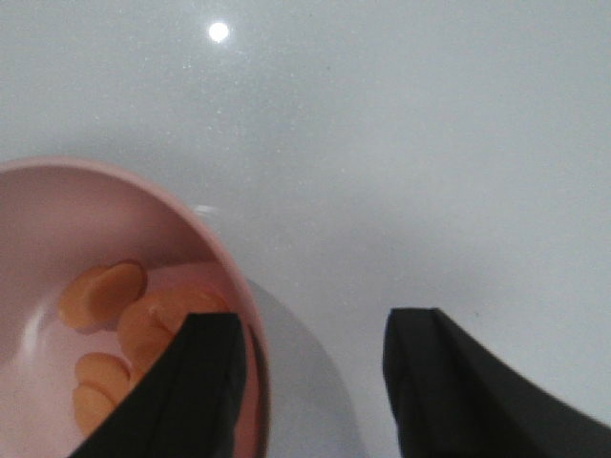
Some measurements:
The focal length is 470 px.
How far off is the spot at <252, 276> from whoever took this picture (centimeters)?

18.9 centimeters

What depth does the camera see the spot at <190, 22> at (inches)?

8.1 inches

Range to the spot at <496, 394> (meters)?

0.072 meters

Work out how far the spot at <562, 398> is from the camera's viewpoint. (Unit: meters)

0.170 meters

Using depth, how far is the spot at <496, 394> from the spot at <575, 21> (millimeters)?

172 millimeters

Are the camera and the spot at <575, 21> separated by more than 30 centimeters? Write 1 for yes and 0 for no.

0

